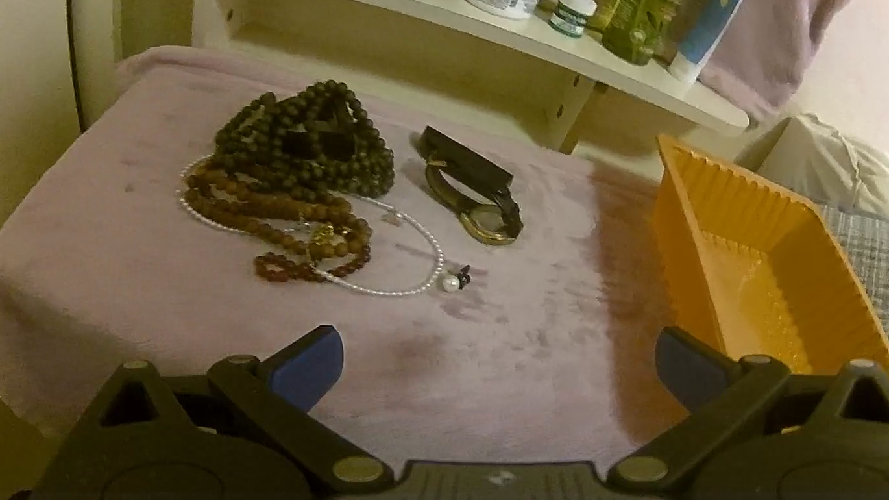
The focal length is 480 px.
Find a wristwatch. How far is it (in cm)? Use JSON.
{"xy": [474, 191], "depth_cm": 34.2}
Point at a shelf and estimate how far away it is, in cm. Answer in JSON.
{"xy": [488, 22], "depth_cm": 33.6}
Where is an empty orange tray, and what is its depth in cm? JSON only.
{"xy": [761, 256], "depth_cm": 42.8}
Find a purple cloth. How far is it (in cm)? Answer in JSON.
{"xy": [125, 282], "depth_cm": 18.7}
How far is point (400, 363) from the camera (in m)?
0.224
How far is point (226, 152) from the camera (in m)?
0.265
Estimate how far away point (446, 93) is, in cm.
43.9
